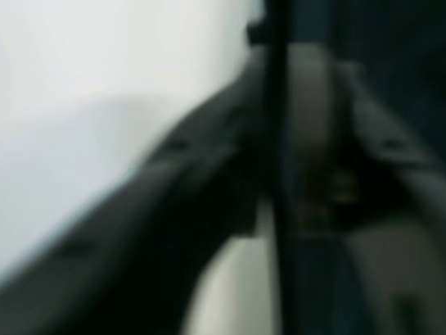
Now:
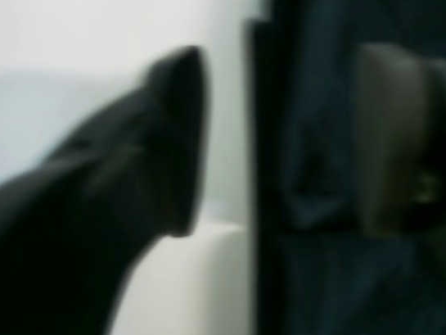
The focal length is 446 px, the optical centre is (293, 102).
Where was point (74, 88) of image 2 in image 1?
[107, 110]
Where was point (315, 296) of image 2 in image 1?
[327, 296]
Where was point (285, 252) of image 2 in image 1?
[297, 253]
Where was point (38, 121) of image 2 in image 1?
[79, 140]
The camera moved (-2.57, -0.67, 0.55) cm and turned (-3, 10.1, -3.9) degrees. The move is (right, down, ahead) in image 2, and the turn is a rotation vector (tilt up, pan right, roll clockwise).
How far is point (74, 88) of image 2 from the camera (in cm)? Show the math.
Match in image 1: (107, 110)
Lens distortion: small
Corrected for the turn = (107, 110) rotated by (3, -10.1, 3.9) degrees = (7, 69)
Disparity in x = 7 − 74 = -67 px
Pixels from centre = 7 − 293 = -286 px
Depth = (focal length × move right − pixels from centre × move ahead) / disparity = (446 × (-2.57) − (-286) × 0.55) / (-67) = (-1146.22 − (-157.3)) / (-67) = -988.92 / (-67) = 14.8 cm
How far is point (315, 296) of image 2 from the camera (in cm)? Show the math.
Match in image 1: (327, 296)
Lens distortion: small
Corrected for the turn = (327, 296) rotated by (3, -10.1, 3.9) degrees = (236, 269)
Disparity in x = 236 − 315 = -79 px
Pixels from centre = 236 − 293 = -57 px
Depth = (focal length × move right − pixels from centre × move ahead) / disparity = (446 × (-2.57) − (-57) × 0.55) / (-79) = (-1146.22 − (-31.35)) / (-79) = -1114.87 / (-79) = 14.1 cm
